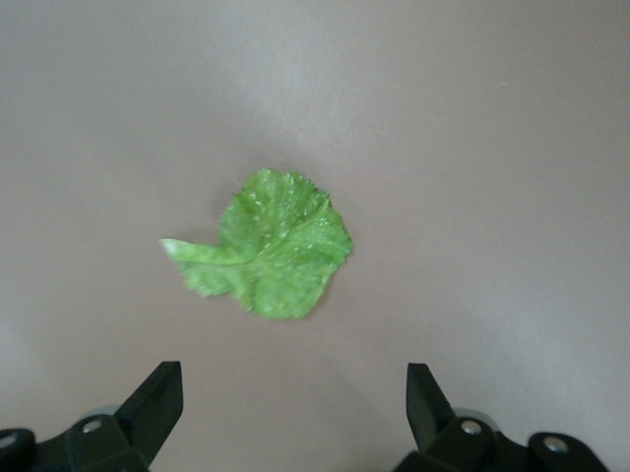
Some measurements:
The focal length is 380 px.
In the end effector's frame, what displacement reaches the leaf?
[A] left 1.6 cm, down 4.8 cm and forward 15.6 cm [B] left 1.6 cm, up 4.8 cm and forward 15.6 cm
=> B
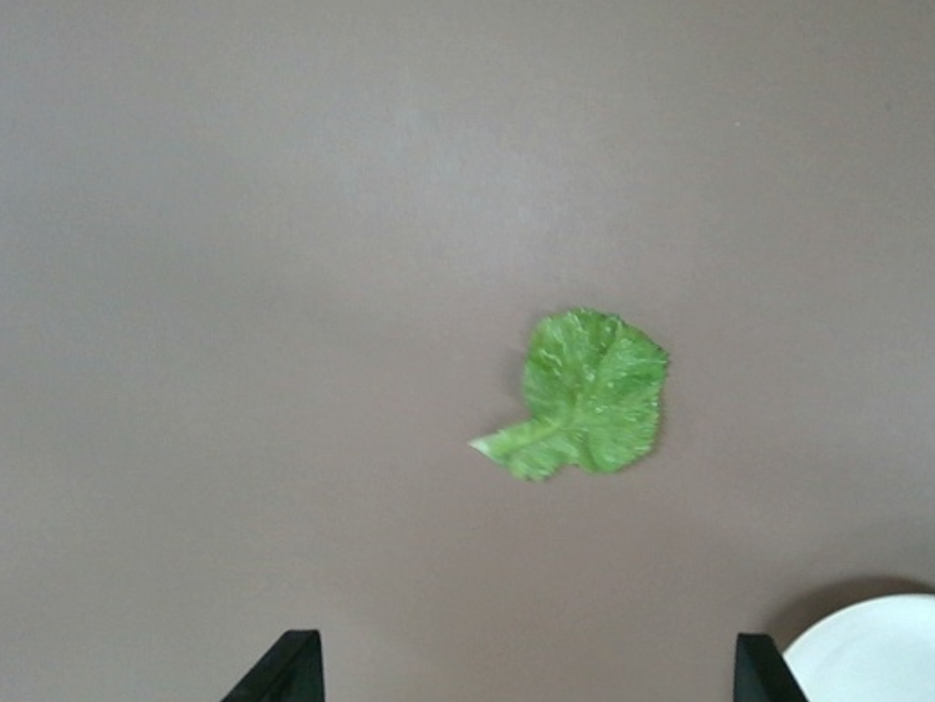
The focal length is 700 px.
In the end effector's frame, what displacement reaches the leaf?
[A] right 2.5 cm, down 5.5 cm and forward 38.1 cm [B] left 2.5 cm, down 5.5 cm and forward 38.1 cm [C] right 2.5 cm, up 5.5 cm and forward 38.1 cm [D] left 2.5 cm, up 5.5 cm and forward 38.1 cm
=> C
